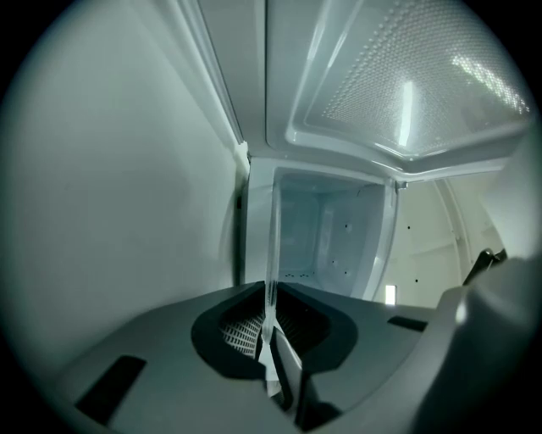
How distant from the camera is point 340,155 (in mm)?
109

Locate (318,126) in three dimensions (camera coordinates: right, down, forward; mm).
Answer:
(38, -73, 86)

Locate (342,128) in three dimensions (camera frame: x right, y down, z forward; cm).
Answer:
(5.7, -7.1, 8.3)

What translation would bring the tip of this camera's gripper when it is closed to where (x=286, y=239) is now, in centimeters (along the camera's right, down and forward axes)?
(4.2, 1.9, 30.3)

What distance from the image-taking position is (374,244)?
0.557ft

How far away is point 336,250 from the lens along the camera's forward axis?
0.320 m

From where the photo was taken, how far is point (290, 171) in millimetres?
157

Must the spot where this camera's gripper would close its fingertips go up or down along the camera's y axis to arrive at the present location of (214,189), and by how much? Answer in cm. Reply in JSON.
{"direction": "up", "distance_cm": 7.7}

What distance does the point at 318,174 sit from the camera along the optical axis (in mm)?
155

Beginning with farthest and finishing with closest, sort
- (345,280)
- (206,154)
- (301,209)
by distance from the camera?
(301,209) > (345,280) > (206,154)

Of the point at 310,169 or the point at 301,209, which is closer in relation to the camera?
the point at 310,169

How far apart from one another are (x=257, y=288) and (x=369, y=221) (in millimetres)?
207

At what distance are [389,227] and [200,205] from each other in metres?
0.249

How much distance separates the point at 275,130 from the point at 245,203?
95 millimetres

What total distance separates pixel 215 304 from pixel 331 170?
0.177m

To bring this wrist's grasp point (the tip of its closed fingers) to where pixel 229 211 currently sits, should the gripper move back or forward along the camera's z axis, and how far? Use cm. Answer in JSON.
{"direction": "forward", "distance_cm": 3.4}

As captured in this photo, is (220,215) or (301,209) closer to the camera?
(220,215)

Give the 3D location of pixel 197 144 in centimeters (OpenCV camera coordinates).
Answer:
(-4.4, -4.3, 6.4)

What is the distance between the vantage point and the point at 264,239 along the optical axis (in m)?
0.154

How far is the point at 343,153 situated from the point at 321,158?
1.04 inches

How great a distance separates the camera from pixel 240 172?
0.176 metres

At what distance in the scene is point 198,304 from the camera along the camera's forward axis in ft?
0.211

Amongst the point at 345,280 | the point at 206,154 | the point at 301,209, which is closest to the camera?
the point at 206,154

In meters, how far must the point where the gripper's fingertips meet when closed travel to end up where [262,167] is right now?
0.119

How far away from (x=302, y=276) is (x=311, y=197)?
25.5cm

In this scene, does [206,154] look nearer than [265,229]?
Yes

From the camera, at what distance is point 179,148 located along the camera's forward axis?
0.163 feet
